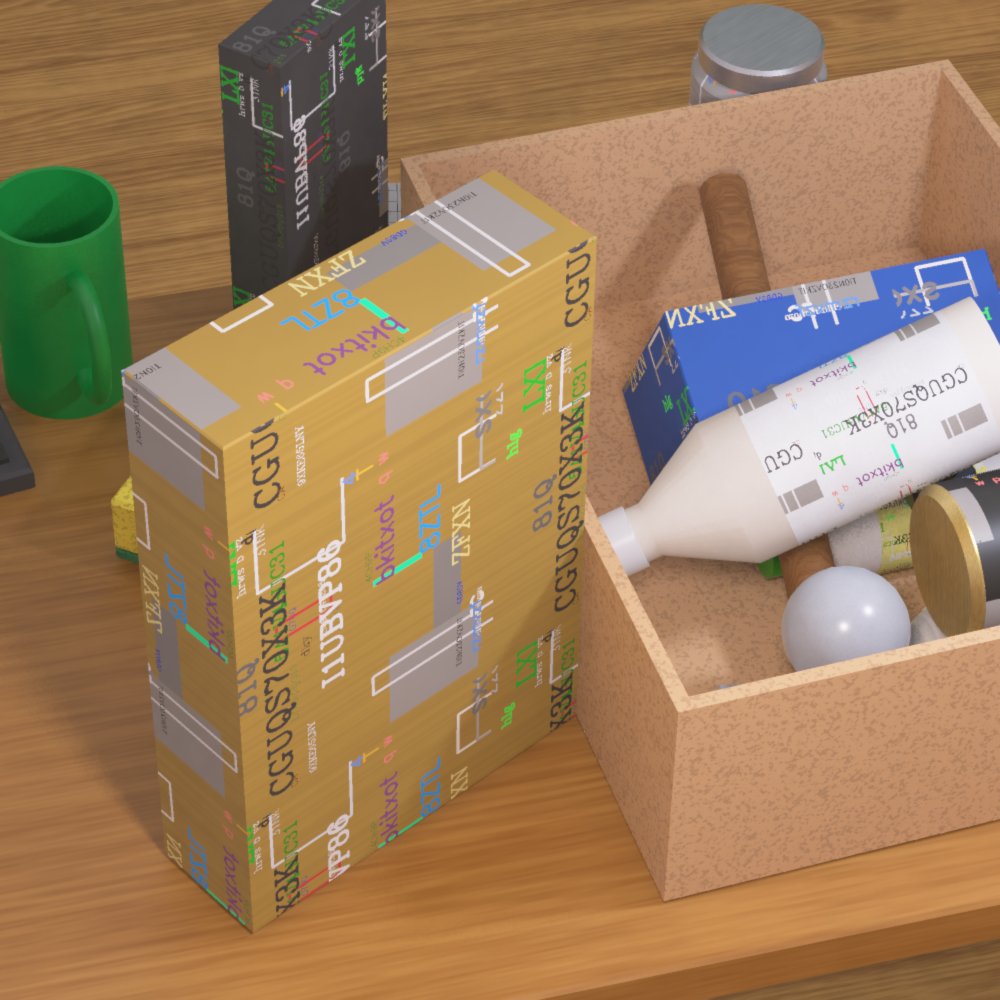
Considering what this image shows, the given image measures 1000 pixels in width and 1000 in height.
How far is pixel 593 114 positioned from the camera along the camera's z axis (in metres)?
2.938

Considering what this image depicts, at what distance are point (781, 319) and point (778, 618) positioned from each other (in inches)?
5.63

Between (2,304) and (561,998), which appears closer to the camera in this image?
(561,998)

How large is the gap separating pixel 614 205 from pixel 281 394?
0.473m

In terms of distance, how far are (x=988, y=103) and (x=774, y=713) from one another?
177.3 cm

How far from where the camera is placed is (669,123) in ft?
5.176

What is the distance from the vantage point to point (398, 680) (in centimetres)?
130.9

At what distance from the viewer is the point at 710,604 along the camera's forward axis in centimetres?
148.2

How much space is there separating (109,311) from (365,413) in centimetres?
39.2

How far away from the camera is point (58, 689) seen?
1442 mm

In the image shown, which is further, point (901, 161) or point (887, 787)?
point (901, 161)

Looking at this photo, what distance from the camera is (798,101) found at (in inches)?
62.80

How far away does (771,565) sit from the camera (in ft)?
4.814

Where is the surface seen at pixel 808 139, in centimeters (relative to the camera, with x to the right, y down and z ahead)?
(16.2, -18.9, 161.4)

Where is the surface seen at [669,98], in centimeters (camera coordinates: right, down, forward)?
(16.3, -38.5, 295.9)

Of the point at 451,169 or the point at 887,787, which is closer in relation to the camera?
the point at 887,787

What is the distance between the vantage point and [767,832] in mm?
1340
